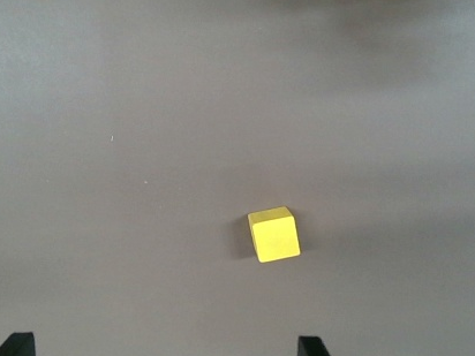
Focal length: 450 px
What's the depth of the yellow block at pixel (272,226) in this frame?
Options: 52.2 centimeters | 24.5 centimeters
52.2 centimeters
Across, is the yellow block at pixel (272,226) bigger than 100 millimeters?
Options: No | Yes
No
